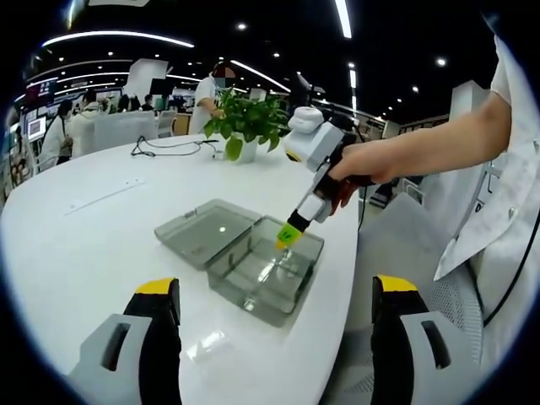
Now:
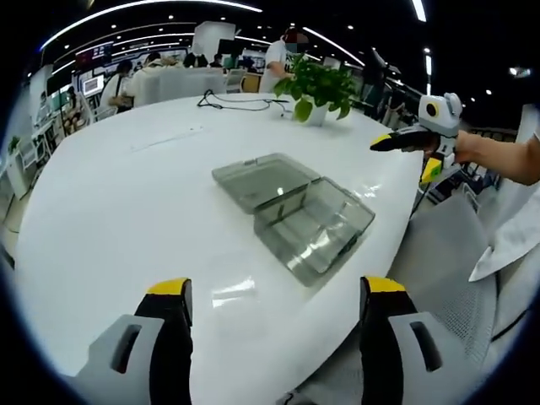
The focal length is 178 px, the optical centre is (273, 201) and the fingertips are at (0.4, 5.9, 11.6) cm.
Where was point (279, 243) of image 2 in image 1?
[238, 292]
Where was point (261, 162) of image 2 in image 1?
[200, 212]
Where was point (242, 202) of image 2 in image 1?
[191, 260]
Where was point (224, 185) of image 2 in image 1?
[169, 243]
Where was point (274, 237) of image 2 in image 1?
[231, 288]
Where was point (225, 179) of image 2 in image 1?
[169, 236]
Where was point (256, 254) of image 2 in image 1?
[217, 308]
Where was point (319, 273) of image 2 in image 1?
[286, 313]
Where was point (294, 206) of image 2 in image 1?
[242, 251]
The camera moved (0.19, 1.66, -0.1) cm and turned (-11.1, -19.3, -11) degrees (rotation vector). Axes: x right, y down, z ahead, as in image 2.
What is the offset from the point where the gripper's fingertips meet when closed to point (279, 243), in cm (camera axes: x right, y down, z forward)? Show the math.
In image 1: (238, 292)
Lens distortion: too large to triangulate
Estimated depth: about 19.8 cm
Right of the camera = (x - centre x) * depth / focal length = (279 - 273) * 19.8 / 178 = 0.7 cm
Down from the camera = (y - centre y) * depth / focal length = (243 - 201) * 19.8 / 178 = 4.7 cm
From the fingertips = (right, down, depth) - fingertips = (0.7, 4.7, 19.8) - (0.4, 5.9, 11.6) = (0.3, -1.2, 8.2) cm
If I closed now, would that point be between the fingertips? no
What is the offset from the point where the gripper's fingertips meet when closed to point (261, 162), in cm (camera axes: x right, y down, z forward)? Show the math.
In image 1: (200, 212)
Lens distortion: small
With the camera's turn undone = (200, 212) rotated by (11.1, 19.3, 11) degrees = (266, 170)
Parallax in y = 170 - 162 = 8 px, too small to triangulate
Estimated depth: about 33.9 cm
Right of the camera: about -2.5 cm
Down from the camera: about -7.5 cm
From the fingertips = (right, down, depth) - fingertips = (-2.5, -7.5, 33.9) - (0.4, 5.9, 11.6) = (-2.9, -13.4, 22.3) cm
If I closed now, would that point be between the fingertips? no
